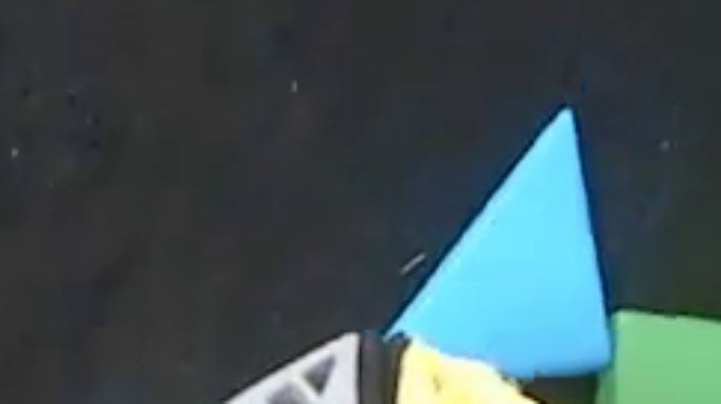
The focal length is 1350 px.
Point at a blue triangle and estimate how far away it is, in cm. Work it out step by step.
Position in the image: (523, 259)
Endpoints: (477, 216), (610, 321)
Apparent span = √((610 − 477)² + (321 − 216)²) = 169 px
Actual span ≈ 2.2 cm
Depth = focal length × actual span ÷ apparent span = 1350 × 2.2 ÷ 169 = 17.6 cm
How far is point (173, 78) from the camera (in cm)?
18.0
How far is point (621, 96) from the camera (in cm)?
19.2
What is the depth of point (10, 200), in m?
0.172
